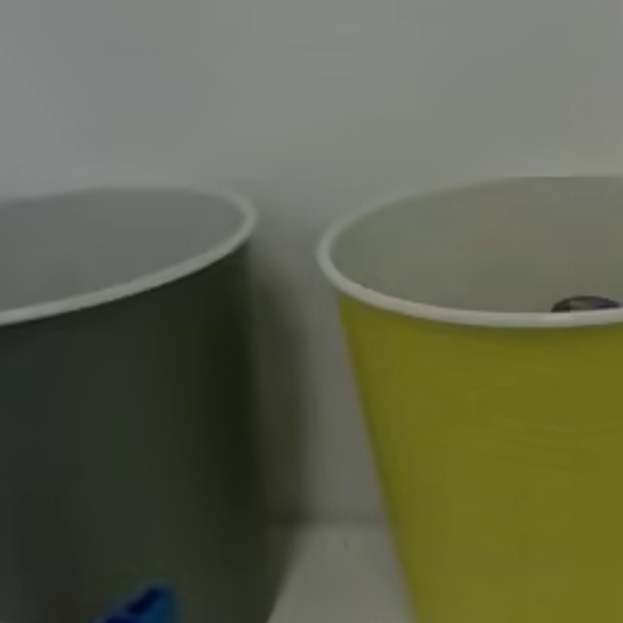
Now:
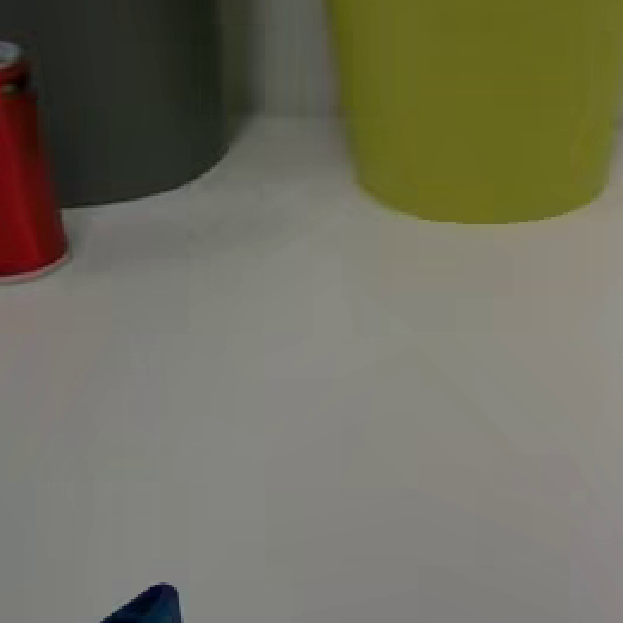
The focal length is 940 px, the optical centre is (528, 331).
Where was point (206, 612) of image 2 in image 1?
out of view
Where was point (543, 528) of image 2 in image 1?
out of view
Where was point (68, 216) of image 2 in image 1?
out of view
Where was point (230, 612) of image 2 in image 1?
out of view
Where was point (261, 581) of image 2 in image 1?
out of view
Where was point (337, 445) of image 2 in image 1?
out of view
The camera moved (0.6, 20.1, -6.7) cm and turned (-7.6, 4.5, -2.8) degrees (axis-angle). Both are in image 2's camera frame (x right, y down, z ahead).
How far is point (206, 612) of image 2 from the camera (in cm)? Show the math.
Match in image 1: out of view, so can't triangulate
Estimated depth ≈ 28.5 cm
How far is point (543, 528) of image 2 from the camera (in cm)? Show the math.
Match in image 1: out of view, so can't triangulate
Estimated depth ≈ 32.2 cm
